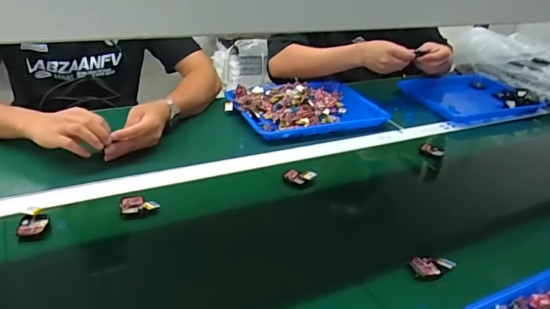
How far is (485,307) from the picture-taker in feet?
1.684

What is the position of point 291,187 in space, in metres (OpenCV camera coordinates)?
(0.029, 0.058, 0.766)

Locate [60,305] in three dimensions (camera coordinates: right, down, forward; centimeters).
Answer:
(-27.9, 19.6, 56.6)

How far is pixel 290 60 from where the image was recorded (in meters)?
1.140

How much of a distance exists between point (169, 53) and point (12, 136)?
43.7 centimetres

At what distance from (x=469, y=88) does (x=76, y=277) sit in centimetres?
115.4

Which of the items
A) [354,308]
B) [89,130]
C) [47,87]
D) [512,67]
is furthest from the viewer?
[512,67]

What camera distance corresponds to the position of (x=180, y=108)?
0.895 metres

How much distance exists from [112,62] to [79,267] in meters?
0.593

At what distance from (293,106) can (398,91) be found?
375 millimetres

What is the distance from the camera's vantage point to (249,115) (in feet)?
3.059

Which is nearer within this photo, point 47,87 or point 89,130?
point 89,130

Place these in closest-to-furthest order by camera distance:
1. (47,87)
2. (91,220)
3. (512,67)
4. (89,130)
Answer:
(91,220) < (89,130) < (47,87) < (512,67)

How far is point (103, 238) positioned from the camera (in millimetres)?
614

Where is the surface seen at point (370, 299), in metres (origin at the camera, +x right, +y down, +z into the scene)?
(0.121, 0.184, 0.552)

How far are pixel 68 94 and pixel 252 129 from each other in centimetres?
47.0

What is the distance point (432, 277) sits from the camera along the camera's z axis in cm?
59.0

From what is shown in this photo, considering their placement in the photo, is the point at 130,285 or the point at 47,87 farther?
the point at 47,87

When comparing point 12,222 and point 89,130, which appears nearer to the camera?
point 12,222

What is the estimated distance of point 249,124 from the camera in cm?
90.7

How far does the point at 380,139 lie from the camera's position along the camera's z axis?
940mm

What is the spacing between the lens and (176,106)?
0.871 m

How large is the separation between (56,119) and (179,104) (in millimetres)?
246
